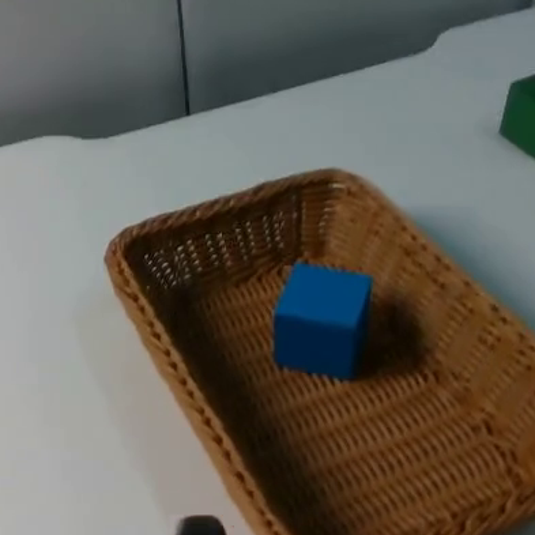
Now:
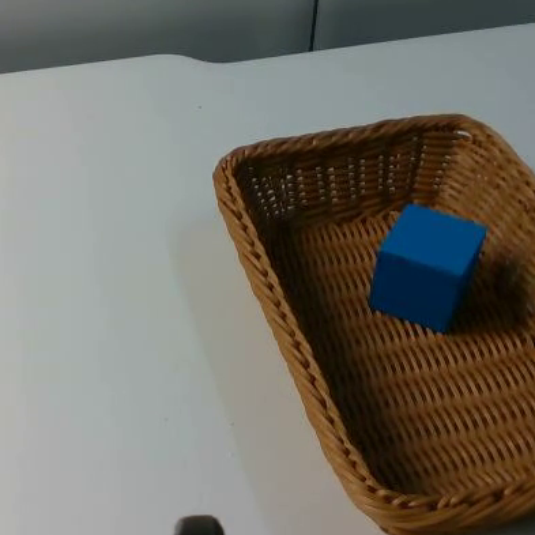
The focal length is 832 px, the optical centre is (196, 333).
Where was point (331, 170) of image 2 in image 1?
[220, 236]
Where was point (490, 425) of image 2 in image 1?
[406, 466]
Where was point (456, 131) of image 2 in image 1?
[331, 184]
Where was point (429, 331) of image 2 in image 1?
[335, 380]
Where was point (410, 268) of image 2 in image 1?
[307, 325]
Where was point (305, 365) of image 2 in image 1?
[218, 441]
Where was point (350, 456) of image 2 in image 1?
[273, 528]
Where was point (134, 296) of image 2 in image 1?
[44, 388]
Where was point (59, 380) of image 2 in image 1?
out of view
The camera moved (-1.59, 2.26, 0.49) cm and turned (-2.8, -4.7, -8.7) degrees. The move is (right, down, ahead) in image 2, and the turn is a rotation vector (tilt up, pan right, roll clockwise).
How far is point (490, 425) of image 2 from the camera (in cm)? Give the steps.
In image 1: (406, 466)
Lens distortion: small
With the camera's turn undone = (406, 466) rotated by (2.8, 4.7, 8.7) degrees = (458, 463)
Parallax in y = 463 - 425 = 38 px
Pixels from centre = 463 - 333 = 130 px
Depth = (focal length × move down - pixels from centre × move ahead) / parallax = (832 × 2.26 - 130 × 0.49) / 38 = (1880.32 - 63.7) / 38 = 1816.62 / 38 = 47.8 cm
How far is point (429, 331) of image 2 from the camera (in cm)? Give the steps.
In image 1: (335, 380)
Lens distortion: small
With the camera's turn undone = (335, 380) rotated by (2.8, 4.7, 8.7) degrees = (400, 366)
Parallax in y = 366 - 331 = 35 px
Pixels from centre = 366 - 333 = 33 px
Depth = (focal length × move down - pixels from centre × move ahead) / parallax = (832 × 2.26 - 33 × 0.49) / 35 = (1880.32 - 16.17) / 35 = 1864.15 / 35 = 53.3 cm
